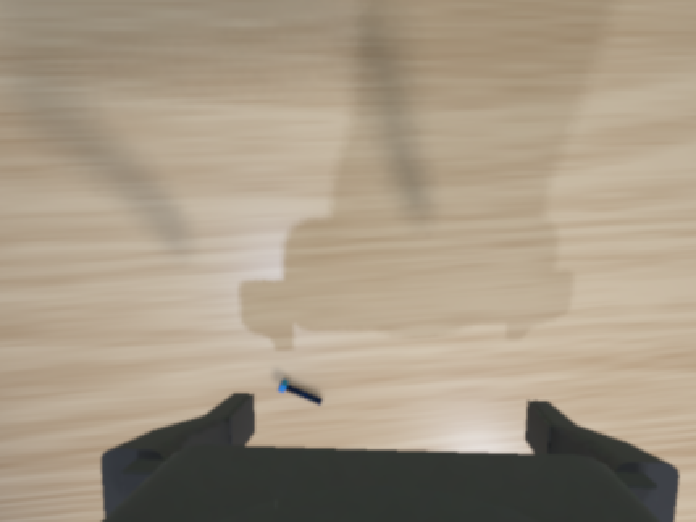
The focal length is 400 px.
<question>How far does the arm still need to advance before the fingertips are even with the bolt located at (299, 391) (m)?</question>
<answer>That'd be 0.049 m.</answer>
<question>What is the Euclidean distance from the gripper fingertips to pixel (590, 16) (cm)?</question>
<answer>Looks like 18.2 cm.</answer>
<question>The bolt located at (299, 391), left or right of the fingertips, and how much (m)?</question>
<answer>Something like 0.044 m to the left.</answer>
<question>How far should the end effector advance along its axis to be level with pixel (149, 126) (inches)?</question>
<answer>1.2 in forward.</answer>
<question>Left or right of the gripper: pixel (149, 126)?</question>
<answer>Confirmed: left.</answer>
